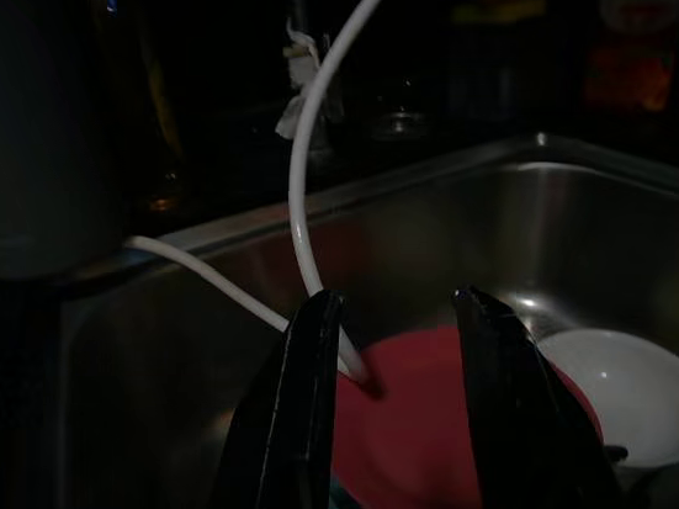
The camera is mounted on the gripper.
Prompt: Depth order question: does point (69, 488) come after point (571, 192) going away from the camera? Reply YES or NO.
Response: NO

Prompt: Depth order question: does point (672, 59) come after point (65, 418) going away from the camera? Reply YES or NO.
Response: YES

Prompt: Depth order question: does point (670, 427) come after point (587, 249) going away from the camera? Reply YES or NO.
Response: NO

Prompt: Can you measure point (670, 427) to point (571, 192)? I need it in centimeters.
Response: Close to 22.9 centimeters.

